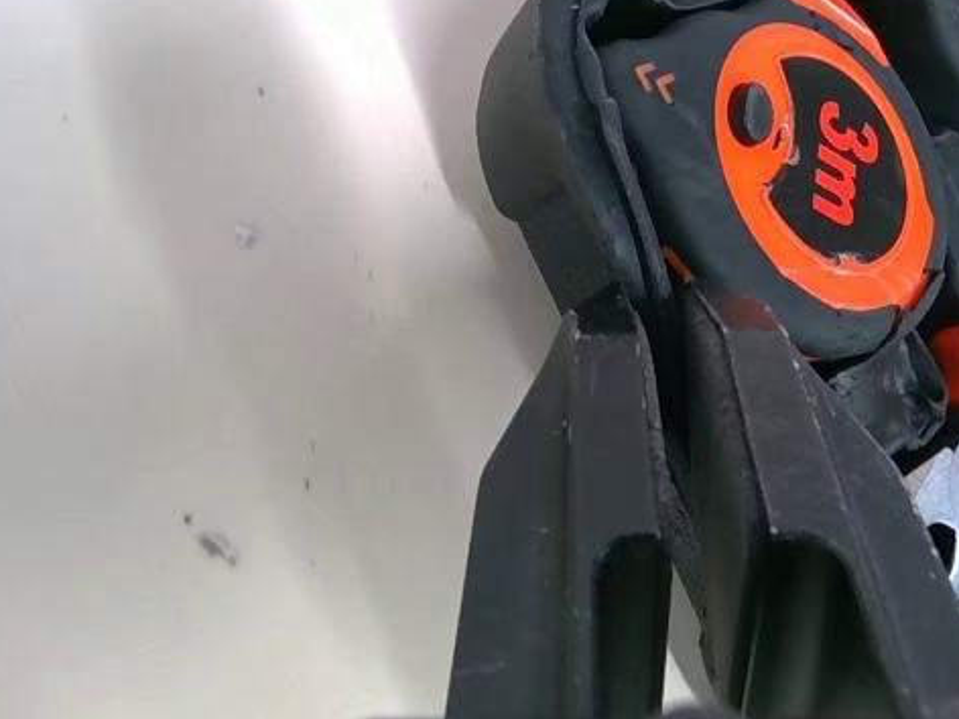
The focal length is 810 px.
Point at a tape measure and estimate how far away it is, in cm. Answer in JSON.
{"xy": [781, 145], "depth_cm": 11.2}
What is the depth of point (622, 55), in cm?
10.5
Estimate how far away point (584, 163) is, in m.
0.10
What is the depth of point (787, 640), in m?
0.06
